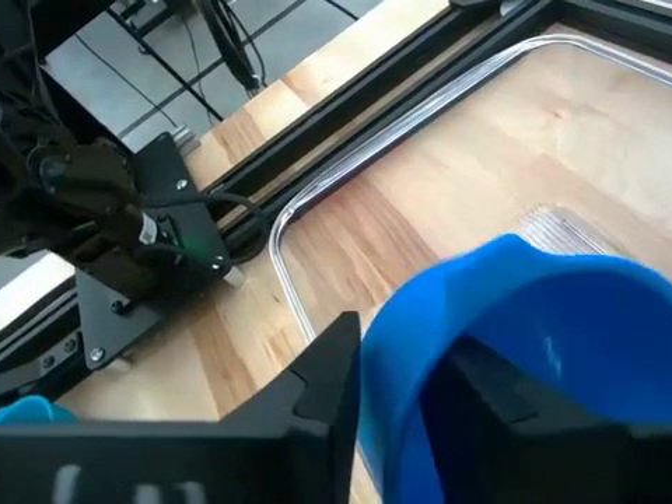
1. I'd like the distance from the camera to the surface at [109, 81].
About 287.1 centimeters from the camera.
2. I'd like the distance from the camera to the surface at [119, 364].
About 33.9 centimeters from the camera.
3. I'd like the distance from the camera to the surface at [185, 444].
About 3.4 centimeters from the camera.
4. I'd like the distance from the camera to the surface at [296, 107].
About 43.1 centimeters from the camera.
